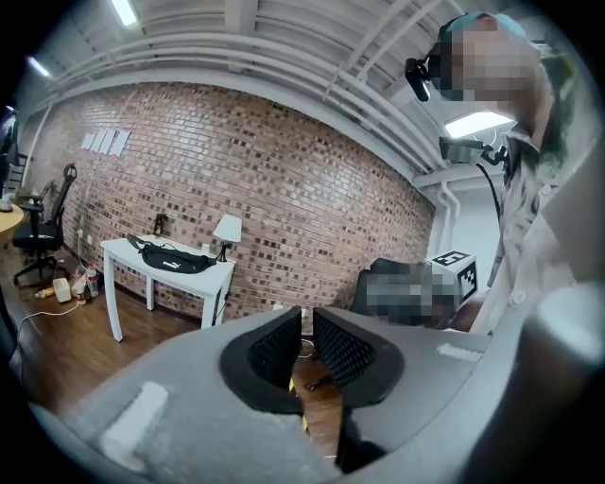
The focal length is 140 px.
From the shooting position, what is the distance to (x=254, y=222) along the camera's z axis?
119.8 centimetres

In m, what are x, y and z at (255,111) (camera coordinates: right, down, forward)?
(-0.484, -1.259, 1.089)

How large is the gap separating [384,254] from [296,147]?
62.47 inches

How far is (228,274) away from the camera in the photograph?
0.883 m

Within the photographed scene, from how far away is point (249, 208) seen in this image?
3.852 feet

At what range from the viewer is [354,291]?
1562 mm

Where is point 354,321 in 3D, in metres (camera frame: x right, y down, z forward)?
(0.032, 0.054, 0.082)

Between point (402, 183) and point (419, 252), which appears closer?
point (402, 183)

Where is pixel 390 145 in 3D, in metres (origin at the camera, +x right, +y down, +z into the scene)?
(1.132, -1.227, 1.510)

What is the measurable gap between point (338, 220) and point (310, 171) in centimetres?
56.5

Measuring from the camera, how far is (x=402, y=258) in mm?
1772

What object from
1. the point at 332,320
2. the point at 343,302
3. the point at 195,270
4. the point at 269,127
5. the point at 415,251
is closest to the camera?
the point at 332,320

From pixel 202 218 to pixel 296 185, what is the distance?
0.883 m

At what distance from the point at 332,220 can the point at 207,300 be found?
121.3 centimetres

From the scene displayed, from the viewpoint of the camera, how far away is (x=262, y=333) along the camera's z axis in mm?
69

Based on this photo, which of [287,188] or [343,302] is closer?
[287,188]

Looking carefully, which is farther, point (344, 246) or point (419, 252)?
point (419, 252)

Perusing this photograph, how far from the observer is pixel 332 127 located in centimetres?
132.1

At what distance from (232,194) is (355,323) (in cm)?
130.7

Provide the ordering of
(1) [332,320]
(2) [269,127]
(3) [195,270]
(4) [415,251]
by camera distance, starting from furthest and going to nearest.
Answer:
(4) [415,251], (2) [269,127], (3) [195,270], (1) [332,320]

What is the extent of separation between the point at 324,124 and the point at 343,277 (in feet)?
5.561

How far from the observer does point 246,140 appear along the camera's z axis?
1.104 m

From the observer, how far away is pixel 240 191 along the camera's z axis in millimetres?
1140
